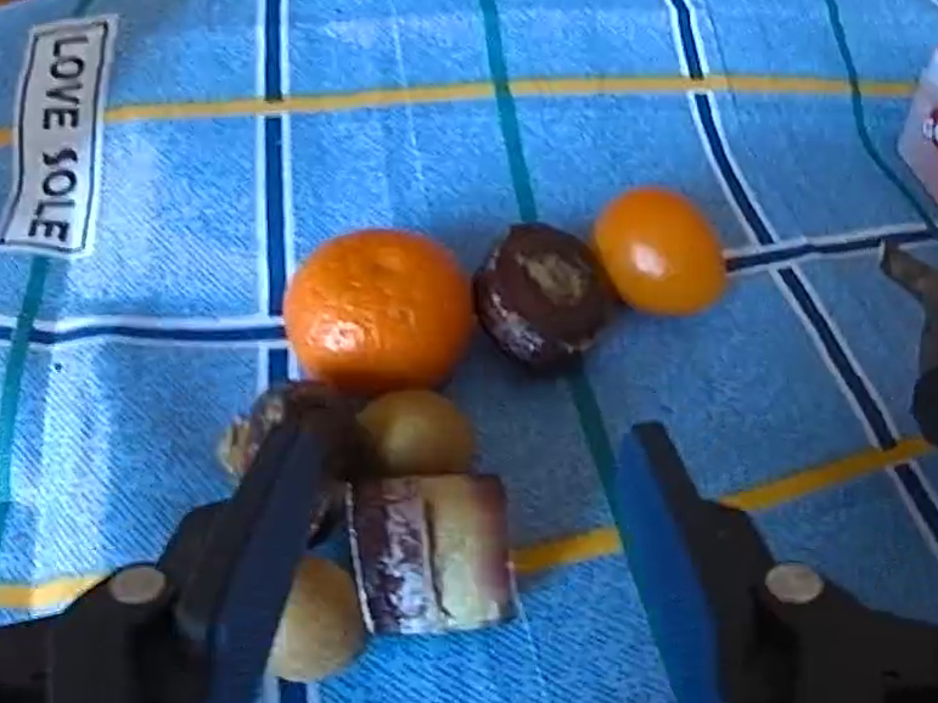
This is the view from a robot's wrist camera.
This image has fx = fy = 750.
- est. distance the dark brown round fruit at pixel (x=543, y=296) to the orange at pixel (x=380, y=302): 4 centimeters.
- the dark brown round fruit at pixel (x=543, y=296) span across: 4 centimeters.
